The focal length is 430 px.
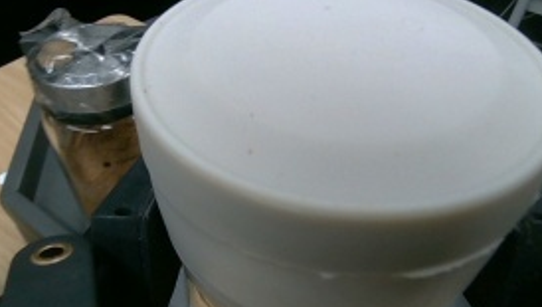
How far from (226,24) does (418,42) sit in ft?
0.098

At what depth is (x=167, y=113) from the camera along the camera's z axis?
0.055 meters

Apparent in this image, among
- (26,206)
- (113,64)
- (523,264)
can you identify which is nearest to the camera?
(523,264)

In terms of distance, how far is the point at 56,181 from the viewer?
254mm

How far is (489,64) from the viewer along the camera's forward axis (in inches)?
2.46

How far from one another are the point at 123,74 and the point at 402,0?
136 millimetres

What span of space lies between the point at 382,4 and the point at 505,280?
0.166ft

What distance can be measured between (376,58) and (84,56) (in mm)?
156

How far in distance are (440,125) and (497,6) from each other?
1.946 meters

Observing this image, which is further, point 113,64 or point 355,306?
point 113,64

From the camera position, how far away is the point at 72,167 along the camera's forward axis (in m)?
0.200

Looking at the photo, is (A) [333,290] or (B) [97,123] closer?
(A) [333,290]

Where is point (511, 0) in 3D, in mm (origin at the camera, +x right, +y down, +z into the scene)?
(936, -593, 1644)

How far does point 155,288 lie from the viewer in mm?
75

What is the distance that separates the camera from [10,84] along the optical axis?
0.503 m

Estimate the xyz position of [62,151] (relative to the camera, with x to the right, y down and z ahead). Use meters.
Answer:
(-0.095, -0.001, 0.196)

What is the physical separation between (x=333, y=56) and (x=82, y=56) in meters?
0.152

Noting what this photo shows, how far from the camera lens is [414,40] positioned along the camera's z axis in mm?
66

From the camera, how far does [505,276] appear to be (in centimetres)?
7.2

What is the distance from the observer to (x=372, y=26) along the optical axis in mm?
68

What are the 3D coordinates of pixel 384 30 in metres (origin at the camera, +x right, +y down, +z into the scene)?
(0.018, -0.019, 0.067)

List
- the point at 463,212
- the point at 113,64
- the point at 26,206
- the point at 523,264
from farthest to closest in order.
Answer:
1. the point at 26,206
2. the point at 113,64
3. the point at 523,264
4. the point at 463,212

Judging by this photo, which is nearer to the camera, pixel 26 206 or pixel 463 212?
pixel 463 212
